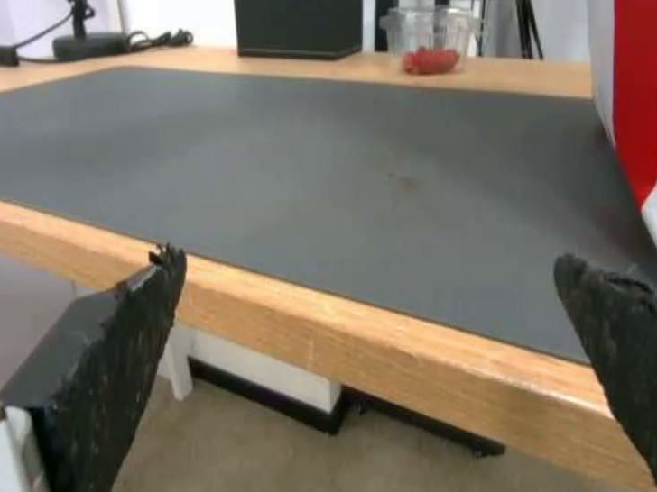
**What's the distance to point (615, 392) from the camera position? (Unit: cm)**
9.8 cm, roughly.

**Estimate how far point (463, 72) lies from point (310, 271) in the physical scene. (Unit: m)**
Around 0.493 m, point to point.

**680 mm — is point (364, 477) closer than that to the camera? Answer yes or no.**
no

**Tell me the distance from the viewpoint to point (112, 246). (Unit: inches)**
Looks like 10.4 in.

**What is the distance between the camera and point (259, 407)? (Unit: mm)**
Somewhere near 1297 mm.

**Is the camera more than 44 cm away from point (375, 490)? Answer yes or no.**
yes

